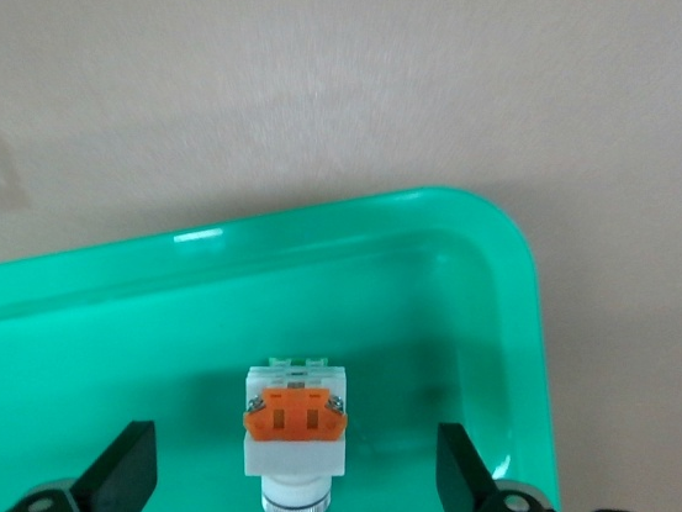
Between the surface at (636, 449) and the surface at (249, 260), the greater distance from the camera belongs to the surface at (636, 449).
The range from the camera to the surface at (323, 207) is 6.3 inches.
Measured from the camera, the surface at (681, 58) is 7.1 inches away.
Seen from the camera, the surface at (381, 402) lies at a depth of 7.9 inches.
The camera sees the surface at (230, 66) at a depth of 6.8 inches.
